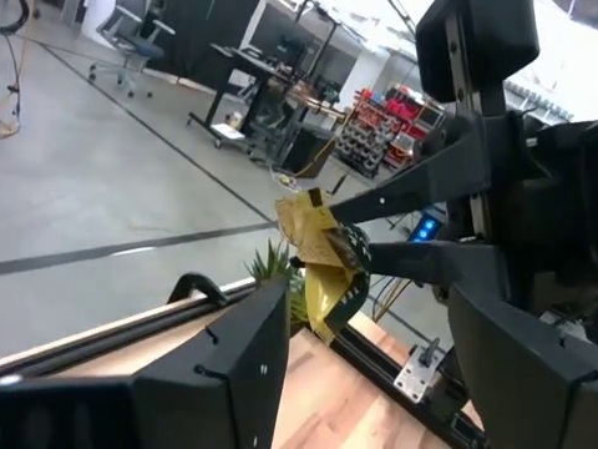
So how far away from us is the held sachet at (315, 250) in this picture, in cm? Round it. Roughly 14 centimeters from the viewpoint.
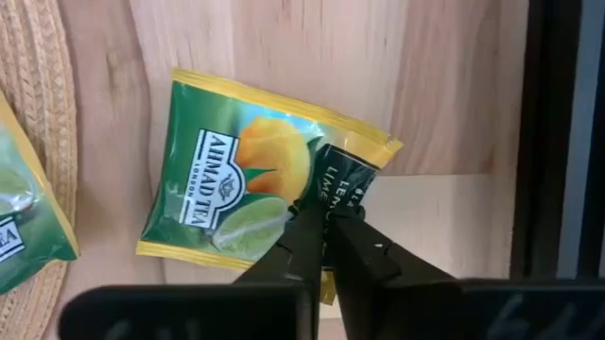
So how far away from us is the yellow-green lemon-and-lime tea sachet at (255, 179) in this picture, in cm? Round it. Roughly 10 centimeters from the viewpoint.
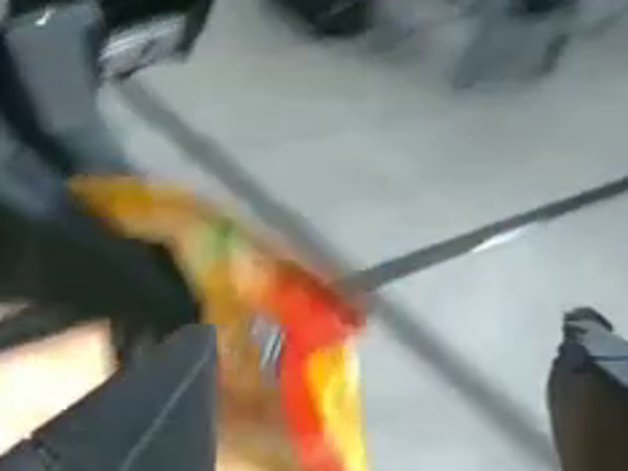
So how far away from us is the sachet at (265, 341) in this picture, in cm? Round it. Roughly 17 centimeters from the viewpoint.
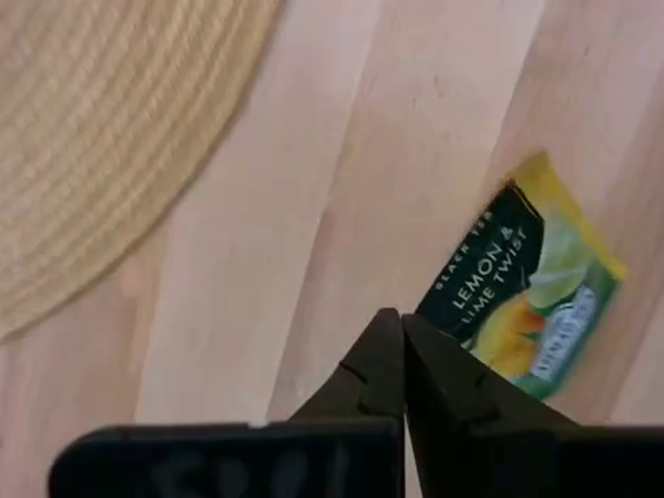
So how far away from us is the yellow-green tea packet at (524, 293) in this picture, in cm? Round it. Roughly 14 centimeters from the viewpoint.
